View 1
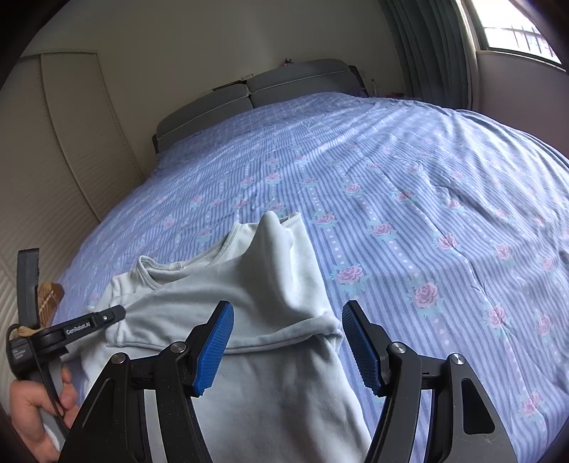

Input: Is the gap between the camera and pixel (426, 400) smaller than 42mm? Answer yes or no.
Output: No
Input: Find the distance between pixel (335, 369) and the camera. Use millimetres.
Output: 117mm
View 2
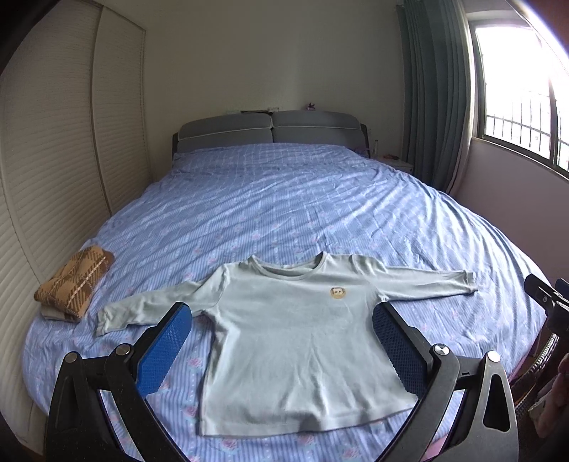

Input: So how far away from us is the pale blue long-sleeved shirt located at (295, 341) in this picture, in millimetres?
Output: 336mm
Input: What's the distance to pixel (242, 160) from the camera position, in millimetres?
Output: 1436mm
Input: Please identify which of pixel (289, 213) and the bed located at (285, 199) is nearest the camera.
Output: Pixel (289, 213)
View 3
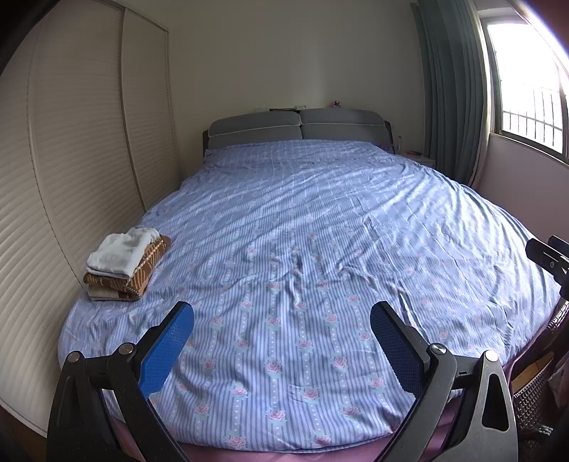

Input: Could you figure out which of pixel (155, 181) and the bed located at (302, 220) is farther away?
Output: Pixel (155, 181)
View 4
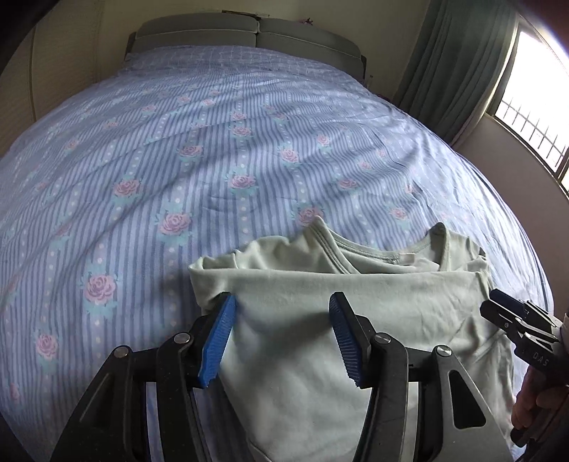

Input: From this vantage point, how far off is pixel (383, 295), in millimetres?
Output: 136mm
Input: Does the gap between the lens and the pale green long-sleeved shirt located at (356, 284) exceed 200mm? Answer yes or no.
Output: No
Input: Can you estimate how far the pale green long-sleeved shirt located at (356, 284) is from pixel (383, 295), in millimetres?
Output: 23mm
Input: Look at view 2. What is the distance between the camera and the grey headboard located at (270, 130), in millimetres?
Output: 1827mm
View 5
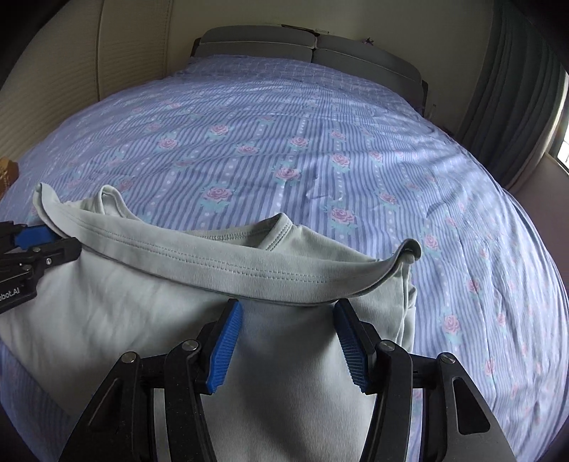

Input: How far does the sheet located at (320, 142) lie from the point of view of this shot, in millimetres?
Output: 257mm
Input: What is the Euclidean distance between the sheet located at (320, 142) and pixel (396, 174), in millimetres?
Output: 108mm
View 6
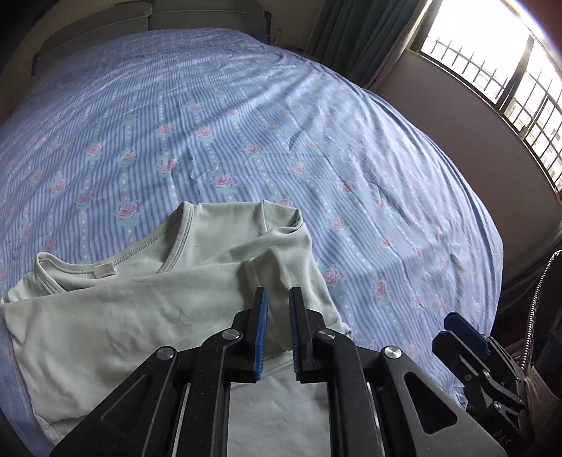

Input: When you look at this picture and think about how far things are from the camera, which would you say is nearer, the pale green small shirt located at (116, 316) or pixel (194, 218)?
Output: The pale green small shirt located at (116, 316)
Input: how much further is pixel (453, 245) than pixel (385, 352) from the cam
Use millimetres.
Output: 237mm
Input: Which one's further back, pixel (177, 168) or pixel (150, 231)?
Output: Pixel (177, 168)
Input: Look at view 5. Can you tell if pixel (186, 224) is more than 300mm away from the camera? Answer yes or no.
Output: No
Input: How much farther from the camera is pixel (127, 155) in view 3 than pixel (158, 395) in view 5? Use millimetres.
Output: 1230mm
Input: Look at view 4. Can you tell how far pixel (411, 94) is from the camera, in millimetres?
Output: 1510mm
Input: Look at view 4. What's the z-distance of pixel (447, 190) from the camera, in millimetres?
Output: 304mm
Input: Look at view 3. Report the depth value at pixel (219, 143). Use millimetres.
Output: 1872mm
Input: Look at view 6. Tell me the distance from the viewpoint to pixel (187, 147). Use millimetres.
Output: 223mm
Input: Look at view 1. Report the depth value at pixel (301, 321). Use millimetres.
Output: 138mm
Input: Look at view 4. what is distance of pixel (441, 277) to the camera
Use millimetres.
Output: 156mm
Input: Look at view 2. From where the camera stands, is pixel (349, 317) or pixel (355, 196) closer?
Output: Pixel (349, 317)
